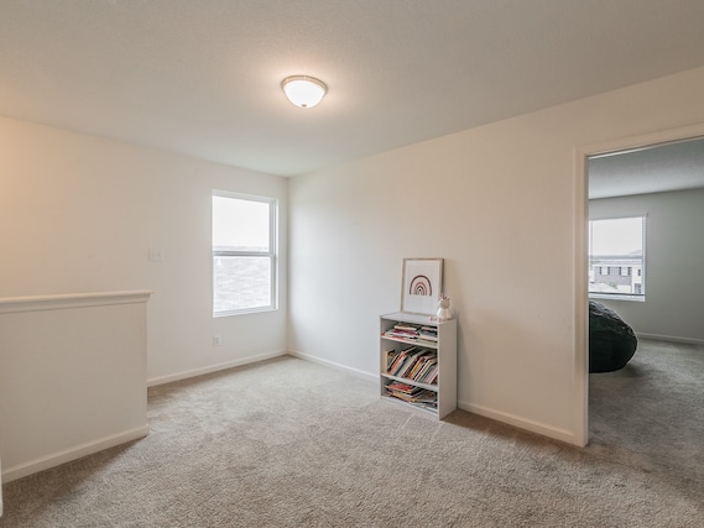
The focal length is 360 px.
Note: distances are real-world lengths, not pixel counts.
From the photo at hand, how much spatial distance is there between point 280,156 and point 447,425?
3.01 meters

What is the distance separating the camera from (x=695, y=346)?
16.6ft

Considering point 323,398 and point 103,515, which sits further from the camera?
point 323,398

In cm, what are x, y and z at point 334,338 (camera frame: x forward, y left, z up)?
(424, 19, -87)

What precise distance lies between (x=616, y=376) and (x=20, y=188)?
19.3ft

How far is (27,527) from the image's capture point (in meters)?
1.78

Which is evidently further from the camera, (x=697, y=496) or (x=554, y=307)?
(x=554, y=307)

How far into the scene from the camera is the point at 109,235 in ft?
11.2

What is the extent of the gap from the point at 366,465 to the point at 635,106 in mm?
2809

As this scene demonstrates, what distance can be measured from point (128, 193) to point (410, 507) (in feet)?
11.5

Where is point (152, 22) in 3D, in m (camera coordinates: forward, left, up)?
(1.72, 0.92, 1.12)

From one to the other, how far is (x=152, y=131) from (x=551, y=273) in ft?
11.2

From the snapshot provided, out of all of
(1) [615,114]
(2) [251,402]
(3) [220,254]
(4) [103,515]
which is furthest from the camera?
(3) [220,254]

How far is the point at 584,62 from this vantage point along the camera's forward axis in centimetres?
197

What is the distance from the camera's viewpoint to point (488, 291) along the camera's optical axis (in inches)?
115

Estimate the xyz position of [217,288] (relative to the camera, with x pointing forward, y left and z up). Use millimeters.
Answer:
(4265, 1556, -287)

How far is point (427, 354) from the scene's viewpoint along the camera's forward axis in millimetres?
3151

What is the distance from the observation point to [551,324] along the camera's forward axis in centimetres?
258

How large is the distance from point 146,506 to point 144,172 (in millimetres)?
2904

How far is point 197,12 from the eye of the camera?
5.41ft

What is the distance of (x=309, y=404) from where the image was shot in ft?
10.4

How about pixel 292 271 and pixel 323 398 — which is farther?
pixel 292 271

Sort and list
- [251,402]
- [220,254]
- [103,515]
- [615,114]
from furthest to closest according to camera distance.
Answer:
1. [220,254]
2. [251,402]
3. [615,114]
4. [103,515]
